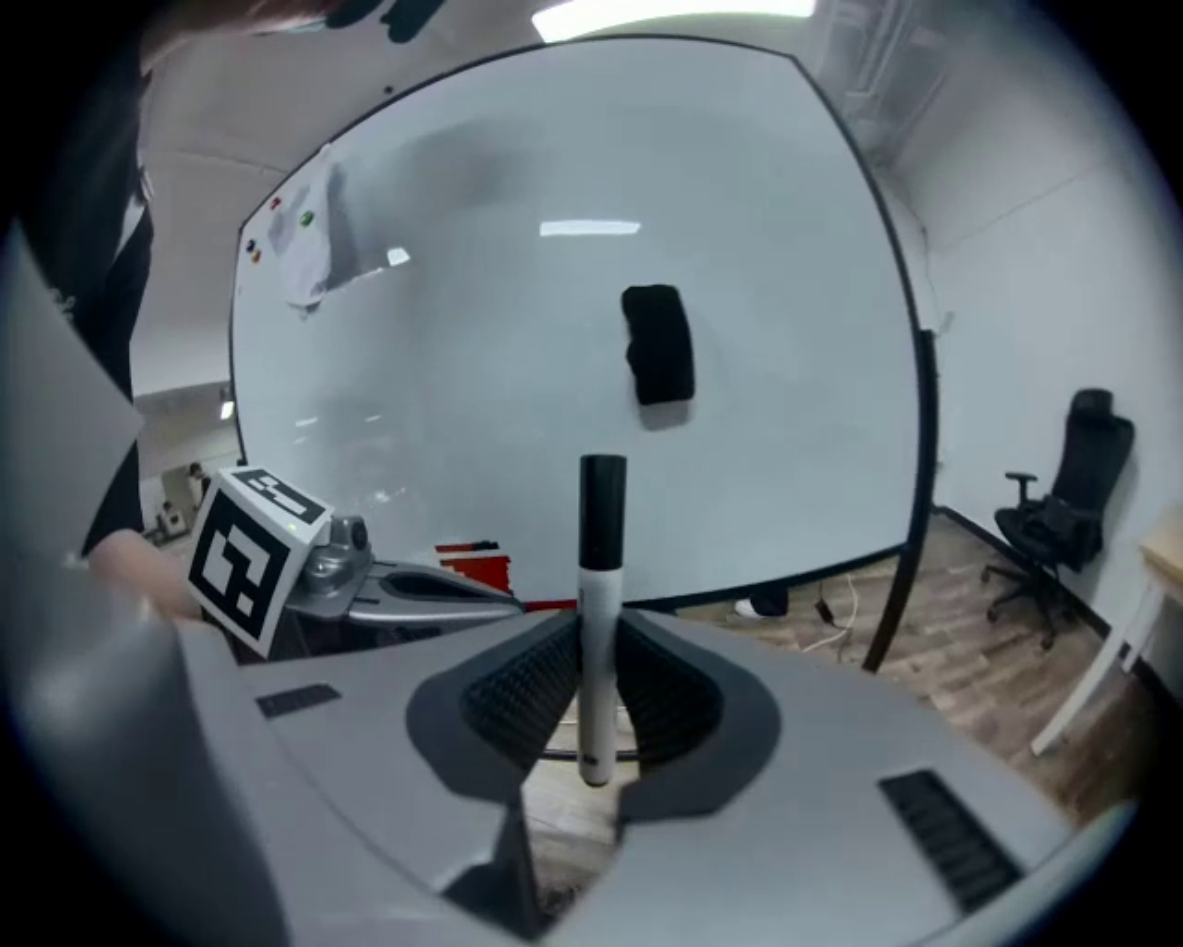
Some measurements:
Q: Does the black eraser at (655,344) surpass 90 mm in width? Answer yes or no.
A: No
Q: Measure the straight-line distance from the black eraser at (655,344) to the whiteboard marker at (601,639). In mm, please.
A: 240 mm
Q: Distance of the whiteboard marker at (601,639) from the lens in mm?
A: 101 mm
